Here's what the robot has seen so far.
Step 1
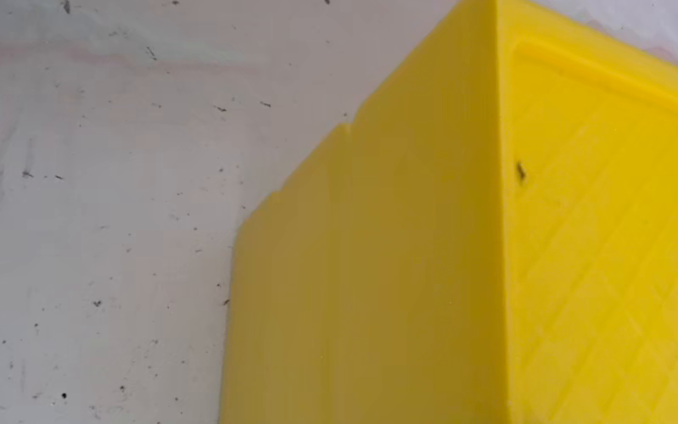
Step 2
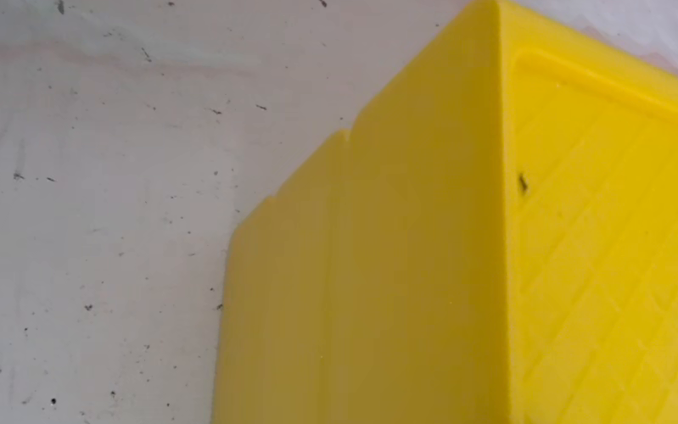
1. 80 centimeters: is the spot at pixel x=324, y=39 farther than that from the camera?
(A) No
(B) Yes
A
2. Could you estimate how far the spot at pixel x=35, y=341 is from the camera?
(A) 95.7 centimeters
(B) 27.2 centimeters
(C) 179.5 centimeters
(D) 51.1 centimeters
B
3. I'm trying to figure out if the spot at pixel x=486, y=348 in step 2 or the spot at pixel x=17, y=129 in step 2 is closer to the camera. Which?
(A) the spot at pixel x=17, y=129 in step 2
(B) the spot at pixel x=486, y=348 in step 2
B
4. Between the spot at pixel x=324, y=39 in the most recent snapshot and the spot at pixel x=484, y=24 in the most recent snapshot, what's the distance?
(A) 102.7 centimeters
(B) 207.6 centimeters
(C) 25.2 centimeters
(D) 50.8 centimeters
C
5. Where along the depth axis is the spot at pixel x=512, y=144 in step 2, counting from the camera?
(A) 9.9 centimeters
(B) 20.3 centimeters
A
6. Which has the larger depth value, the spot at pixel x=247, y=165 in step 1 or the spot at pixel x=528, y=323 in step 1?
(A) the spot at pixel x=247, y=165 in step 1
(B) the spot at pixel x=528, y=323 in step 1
A
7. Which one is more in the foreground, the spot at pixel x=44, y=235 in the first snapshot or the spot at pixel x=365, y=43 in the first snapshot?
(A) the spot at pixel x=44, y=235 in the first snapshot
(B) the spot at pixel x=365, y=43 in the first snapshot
A
